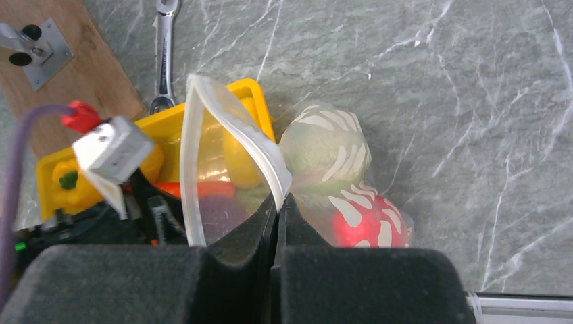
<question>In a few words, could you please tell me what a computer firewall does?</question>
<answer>Filters network traffic</answer>
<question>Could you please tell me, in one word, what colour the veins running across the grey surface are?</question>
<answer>White</answer>
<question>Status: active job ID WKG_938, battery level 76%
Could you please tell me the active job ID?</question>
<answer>The active job ID is WKG_938.</answer>
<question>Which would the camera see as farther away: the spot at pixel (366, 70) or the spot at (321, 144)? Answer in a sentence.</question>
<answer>Of the spot at pixel (366, 70) and the spot at (321, 144), the camera is farther from the spot at pixel (366, 70).</answer>
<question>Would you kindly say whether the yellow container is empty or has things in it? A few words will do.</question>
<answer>It has things in it</answer>
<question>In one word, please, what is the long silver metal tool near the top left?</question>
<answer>Wrench</answer>
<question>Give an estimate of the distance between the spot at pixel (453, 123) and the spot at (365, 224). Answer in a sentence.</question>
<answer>Going straight from the spot at pixel (453, 123) to the spot at (365, 224) covers 19.4 cm.</answer>
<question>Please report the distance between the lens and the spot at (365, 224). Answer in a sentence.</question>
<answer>The scene depth at the spot at (365, 224) is 27.7 cm.</answer>
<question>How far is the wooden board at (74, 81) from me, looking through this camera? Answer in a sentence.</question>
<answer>The photo places the wooden board at (74, 81) at a depth of 50.3 cm.</answer>
